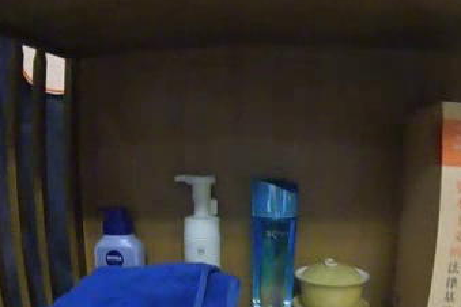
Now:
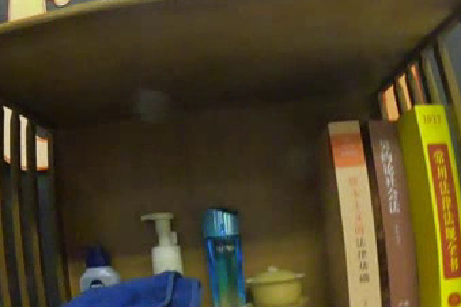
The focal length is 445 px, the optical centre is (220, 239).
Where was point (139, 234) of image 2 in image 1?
[172, 197]
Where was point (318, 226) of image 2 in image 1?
[396, 212]
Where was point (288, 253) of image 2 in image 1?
[354, 240]
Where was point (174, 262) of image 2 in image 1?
[211, 241]
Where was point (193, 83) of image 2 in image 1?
[261, 15]
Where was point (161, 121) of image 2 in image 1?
[213, 56]
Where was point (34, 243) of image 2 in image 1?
[37, 203]
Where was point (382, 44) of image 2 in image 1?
out of view
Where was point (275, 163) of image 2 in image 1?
[354, 126]
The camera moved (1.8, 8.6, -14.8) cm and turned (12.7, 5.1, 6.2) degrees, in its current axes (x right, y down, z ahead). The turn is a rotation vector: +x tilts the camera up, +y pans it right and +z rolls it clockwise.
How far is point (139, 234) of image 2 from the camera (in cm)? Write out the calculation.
In image 1: (172, 197)
Lens distortion: too large to triangulate
Depth by eye ~ 72.0 cm
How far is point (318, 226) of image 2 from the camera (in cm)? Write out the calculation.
In image 1: (396, 212)
Lens distortion: too large to triangulate
Depth by eye ~ 71.3 cm
